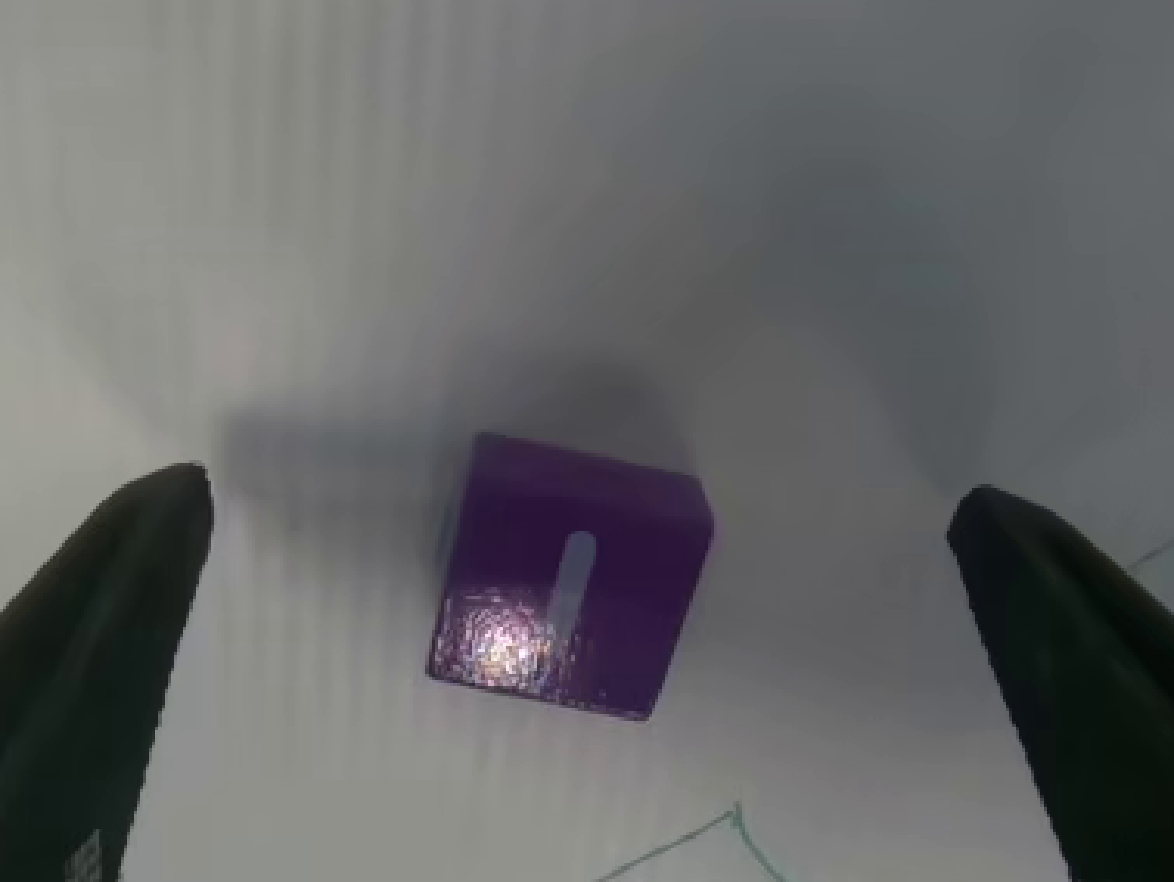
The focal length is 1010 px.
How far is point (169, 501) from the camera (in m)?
0.113
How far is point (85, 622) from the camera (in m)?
0.097
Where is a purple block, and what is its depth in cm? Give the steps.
Pixel: (582, 529)
Edges: (548, 699), (600, 456)
Span in the image = sqrt((600 - 548)**2 + (699 - 456)**2) = 249 px
Physical span ~ 3.1 cm
Depth = focal length * physical span / span in the image = 1010 * 3.1 / 249 = 12.6 cm
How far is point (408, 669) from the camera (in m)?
0.145
